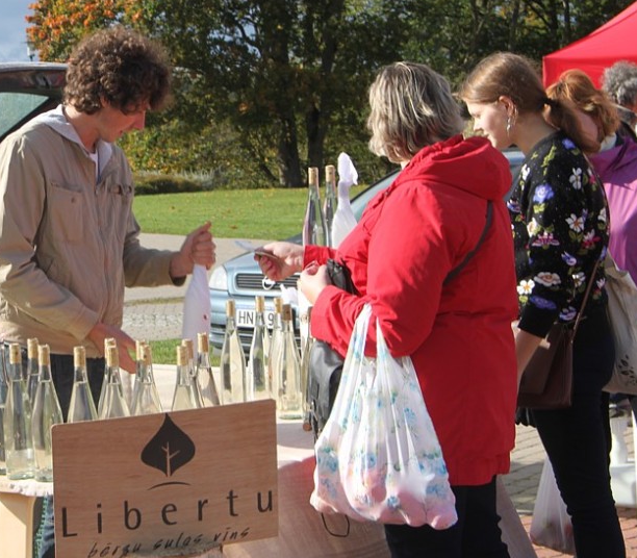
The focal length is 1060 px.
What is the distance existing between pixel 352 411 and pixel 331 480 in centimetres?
19

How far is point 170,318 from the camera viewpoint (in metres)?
11.3

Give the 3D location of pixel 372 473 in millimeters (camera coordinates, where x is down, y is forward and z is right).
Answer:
(490, 2681, 135)

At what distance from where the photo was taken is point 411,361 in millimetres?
2717

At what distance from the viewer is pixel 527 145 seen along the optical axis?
3456 mm

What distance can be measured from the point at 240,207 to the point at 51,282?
1768 centimetres

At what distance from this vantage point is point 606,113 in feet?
11.9

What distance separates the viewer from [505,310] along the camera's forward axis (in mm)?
2810

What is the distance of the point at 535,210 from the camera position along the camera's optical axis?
333 cm

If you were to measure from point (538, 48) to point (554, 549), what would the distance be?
2883 centimetres

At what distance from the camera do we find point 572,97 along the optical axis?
3.63 metres

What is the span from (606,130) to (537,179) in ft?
1.55

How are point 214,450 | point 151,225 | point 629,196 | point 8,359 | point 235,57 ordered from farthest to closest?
point 235,57, point 151,225, point 629,196, point 8,359, point 214,450

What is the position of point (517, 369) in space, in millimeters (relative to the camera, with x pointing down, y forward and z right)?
(267, 3154, 592)

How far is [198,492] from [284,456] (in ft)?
1.88

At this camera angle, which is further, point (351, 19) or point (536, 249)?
point (351, 19)

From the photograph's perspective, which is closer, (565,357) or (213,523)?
(213,523)

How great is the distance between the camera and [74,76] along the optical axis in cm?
322

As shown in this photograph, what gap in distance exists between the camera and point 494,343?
2763mm

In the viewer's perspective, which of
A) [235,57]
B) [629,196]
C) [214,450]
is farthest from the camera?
[235,57]

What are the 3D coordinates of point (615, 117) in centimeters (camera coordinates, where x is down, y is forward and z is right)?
(-56, 368, 103)

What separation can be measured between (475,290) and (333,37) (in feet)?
95.0

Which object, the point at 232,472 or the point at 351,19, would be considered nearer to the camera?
the point at 232,472
